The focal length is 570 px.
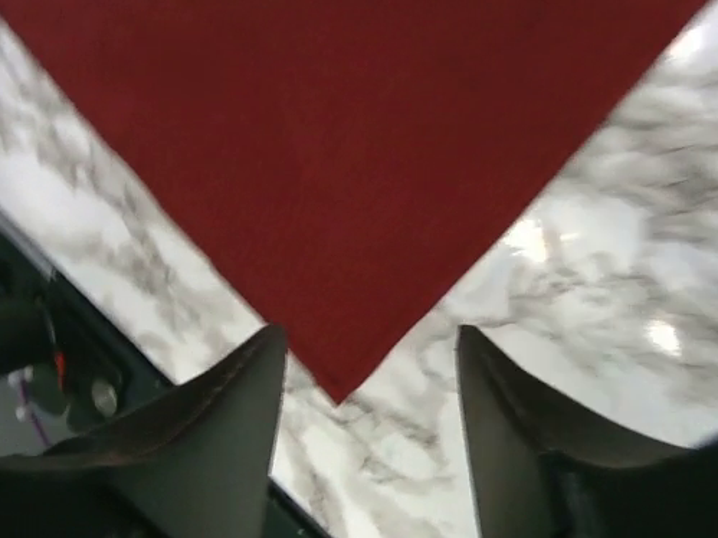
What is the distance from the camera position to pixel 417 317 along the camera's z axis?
0.285 meters

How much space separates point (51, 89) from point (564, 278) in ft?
1.221

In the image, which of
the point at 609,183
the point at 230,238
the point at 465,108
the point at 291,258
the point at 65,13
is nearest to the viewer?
the point at 609,183

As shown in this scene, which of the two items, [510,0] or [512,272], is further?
[512,272]

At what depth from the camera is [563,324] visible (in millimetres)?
246

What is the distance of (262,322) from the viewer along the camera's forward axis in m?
0.350

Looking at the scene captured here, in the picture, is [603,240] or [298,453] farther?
[298,453]

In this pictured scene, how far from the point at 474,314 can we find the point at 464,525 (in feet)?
0.404

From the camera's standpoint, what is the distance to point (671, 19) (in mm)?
196

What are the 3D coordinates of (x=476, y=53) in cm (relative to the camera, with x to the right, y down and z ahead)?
(5.0, -9.2, 23.7)

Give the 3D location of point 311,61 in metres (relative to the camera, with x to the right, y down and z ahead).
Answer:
(-0.023, -0.104, 0.283)

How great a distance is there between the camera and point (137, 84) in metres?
0.357

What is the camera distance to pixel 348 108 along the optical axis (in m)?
0.277

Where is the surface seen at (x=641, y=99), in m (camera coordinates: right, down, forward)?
(0.107, -0.064, 0.208)

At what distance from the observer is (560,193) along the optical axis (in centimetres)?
23.3

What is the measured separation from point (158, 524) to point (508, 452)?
46 millimetres

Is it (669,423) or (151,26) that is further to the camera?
(151,26)

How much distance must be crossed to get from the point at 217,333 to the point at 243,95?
153 mm

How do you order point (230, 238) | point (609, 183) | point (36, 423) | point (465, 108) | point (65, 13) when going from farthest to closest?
point (36, 423)
point (65, 13)
point (230, 238)
point (465, 108)
point (609, 183)

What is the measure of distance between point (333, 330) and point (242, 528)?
213 mm

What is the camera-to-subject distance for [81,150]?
1.332 ft

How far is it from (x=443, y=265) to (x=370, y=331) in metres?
0.059

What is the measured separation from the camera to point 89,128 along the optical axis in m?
0.394
